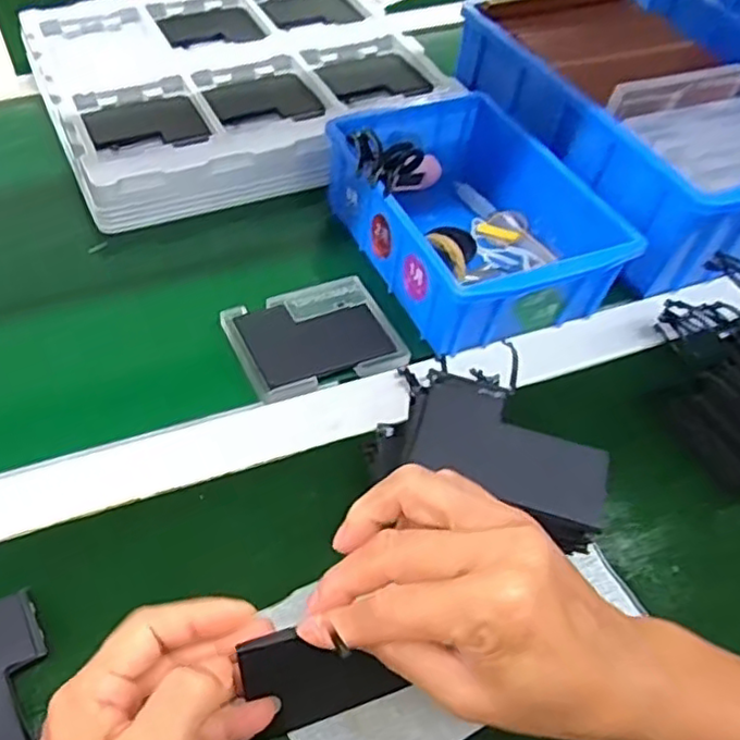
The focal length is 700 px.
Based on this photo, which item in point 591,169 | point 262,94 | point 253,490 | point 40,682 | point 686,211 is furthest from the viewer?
point 262,94

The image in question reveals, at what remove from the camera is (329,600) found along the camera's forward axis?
10.25 inches

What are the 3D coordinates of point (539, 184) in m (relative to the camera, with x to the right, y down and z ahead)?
(0.111, -0.125, 0.537)

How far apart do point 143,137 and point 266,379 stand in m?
0.246

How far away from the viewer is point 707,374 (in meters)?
0.441

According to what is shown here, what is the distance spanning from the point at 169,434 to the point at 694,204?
34.7 cm

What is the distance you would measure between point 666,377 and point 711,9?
1.210 ft

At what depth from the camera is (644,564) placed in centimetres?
38.6

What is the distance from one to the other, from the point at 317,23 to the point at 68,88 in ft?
0.791

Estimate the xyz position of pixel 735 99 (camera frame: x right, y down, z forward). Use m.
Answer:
(0.250, -0.186, 0.579)

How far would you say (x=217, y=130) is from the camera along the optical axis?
1.811 ft

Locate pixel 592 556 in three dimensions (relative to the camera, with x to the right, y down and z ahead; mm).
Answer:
(114, 101, 384)

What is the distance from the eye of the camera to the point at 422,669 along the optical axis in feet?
0.823

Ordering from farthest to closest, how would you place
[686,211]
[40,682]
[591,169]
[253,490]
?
[591,169]
[686,211]
[253,490]
[40,682]

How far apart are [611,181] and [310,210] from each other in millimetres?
209

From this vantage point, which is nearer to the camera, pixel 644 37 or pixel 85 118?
pixel 85 118

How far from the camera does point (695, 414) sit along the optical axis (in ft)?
1.463

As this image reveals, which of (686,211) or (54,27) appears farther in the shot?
(54,27)

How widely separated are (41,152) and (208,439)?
31.5 cm

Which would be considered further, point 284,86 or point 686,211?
point 284,86

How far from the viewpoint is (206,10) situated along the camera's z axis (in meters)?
0.682

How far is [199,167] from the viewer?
20.28 inches

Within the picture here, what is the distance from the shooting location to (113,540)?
34.1 centimetres
